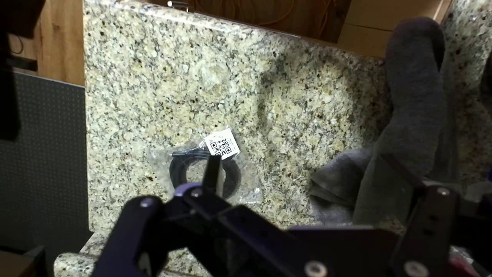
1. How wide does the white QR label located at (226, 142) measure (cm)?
5.0 cm.
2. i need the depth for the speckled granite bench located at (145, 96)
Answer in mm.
503 mm.
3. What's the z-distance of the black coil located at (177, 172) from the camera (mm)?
542 mm.
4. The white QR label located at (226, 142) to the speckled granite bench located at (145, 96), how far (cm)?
16.6 cm.
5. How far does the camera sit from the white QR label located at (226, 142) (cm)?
51.0 cm.
